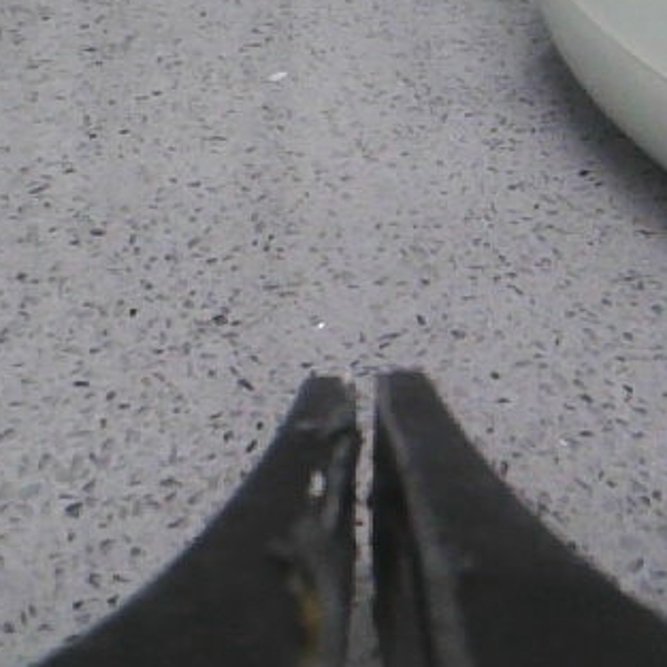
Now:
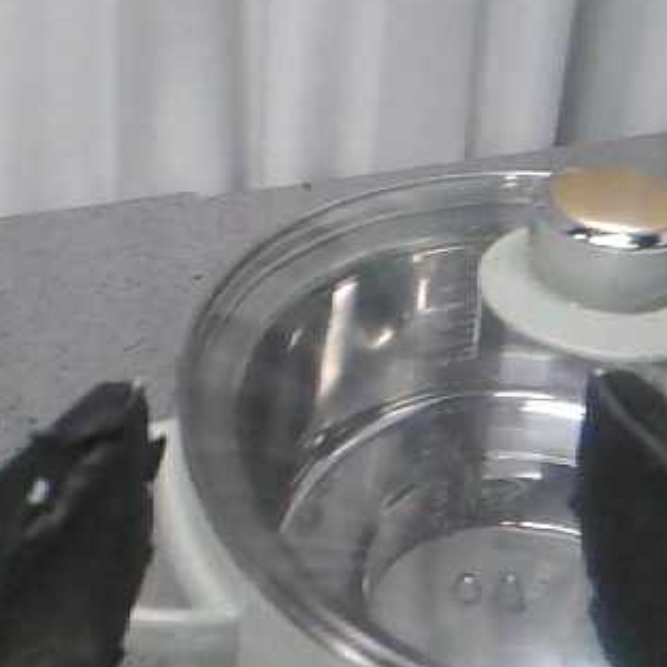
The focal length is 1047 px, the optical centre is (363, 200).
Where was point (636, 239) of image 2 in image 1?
out of view
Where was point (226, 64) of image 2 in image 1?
out of view
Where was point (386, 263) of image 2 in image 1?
out of view
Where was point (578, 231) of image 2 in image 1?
out of view
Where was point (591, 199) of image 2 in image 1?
out of view
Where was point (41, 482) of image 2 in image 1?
on the gripper
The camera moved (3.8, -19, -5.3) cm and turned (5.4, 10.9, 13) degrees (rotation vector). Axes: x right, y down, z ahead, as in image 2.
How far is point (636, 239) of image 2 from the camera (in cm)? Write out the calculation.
Same point in image 1: out of view, so can't triangulate
Depth ~ 26.4 cm
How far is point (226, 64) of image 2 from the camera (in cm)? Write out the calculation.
Same point in image 1: out of view, so can't triangulate
Depth ~ 67.5 cm
